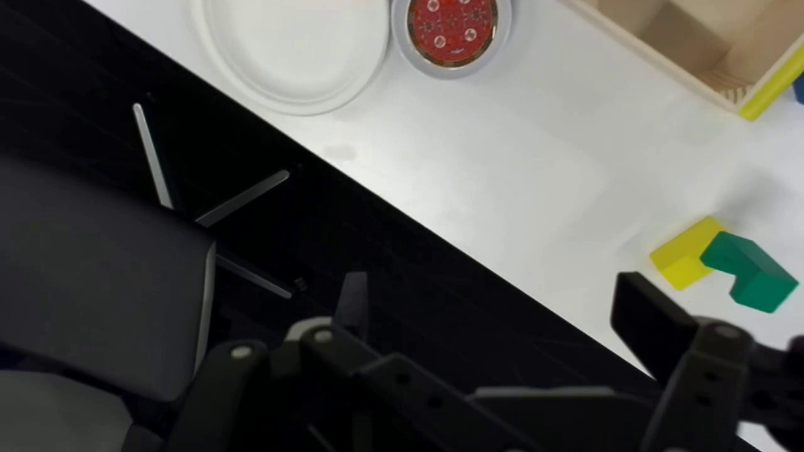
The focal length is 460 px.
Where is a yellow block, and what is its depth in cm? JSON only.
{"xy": [684, 251], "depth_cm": 38.8}
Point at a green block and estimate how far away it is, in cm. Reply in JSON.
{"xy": [754, 267], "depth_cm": 32.7}
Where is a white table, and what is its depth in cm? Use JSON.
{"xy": [502, 169], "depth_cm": 39.4}
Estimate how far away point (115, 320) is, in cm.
84.3
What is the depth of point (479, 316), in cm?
135.9
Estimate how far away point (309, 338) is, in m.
0.113
